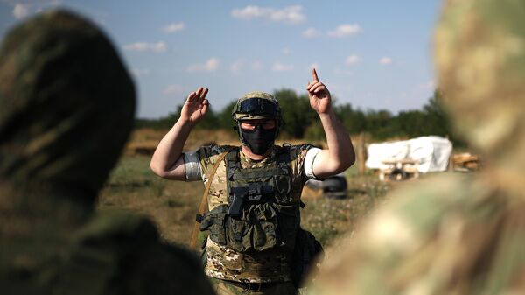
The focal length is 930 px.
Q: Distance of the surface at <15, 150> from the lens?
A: 2.72 m
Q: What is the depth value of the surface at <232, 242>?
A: 4.83 m
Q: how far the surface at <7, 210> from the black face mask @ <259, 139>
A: 2.39 m
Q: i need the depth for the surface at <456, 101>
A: 2.72 m
